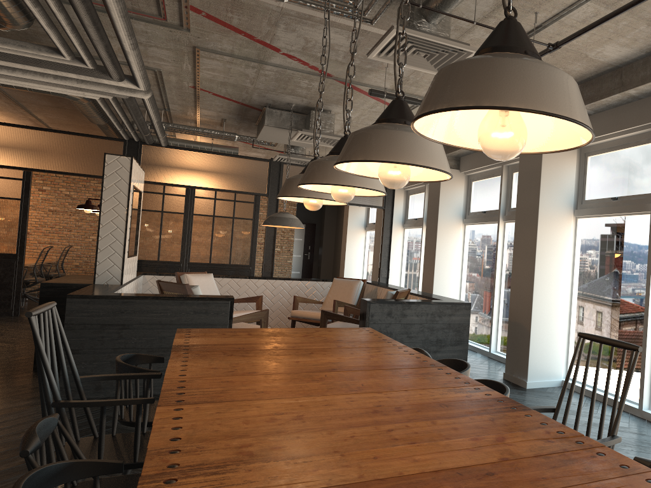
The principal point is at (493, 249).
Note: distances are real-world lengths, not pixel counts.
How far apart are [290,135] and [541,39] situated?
3.78m

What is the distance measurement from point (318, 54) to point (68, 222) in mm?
9806

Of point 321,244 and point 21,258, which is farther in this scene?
point 321,244

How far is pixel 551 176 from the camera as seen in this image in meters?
5.62

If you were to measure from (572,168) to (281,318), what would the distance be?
513 centimetres

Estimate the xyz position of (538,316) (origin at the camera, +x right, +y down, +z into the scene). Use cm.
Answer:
(48, 70, 556)

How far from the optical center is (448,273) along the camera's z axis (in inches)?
319

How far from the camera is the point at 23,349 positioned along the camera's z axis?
5807mm

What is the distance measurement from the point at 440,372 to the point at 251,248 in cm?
829

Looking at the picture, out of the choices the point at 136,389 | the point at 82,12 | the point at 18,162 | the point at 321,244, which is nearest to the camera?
the point at 136,389

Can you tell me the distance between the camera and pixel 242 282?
7.85m

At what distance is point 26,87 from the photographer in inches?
206

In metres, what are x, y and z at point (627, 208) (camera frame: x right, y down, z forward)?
(1.30, -0.40, 5.10)

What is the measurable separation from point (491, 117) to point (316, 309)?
26.1 ft

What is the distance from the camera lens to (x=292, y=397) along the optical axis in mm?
1824

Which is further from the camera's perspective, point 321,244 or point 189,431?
point 321,244

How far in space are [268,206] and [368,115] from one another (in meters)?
2.89

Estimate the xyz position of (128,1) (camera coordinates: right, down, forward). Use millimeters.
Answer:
(-2790, -1893, 4040)

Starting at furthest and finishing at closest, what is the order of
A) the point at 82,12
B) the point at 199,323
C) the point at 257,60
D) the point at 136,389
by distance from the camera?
1. the point at 257,60
2. the point at 199,323
3. the point at 82,12
4. the point at 136,389

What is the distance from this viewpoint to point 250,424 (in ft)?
5.01

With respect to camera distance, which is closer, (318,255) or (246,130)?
(246,130)

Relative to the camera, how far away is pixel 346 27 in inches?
167

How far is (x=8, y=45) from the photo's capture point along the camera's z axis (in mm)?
4122
